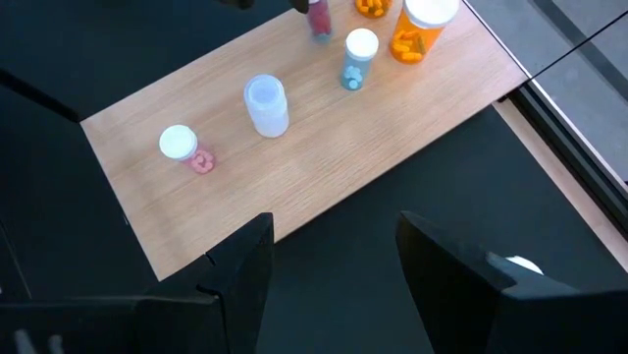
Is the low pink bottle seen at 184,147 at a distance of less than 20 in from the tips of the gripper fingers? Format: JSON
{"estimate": true}
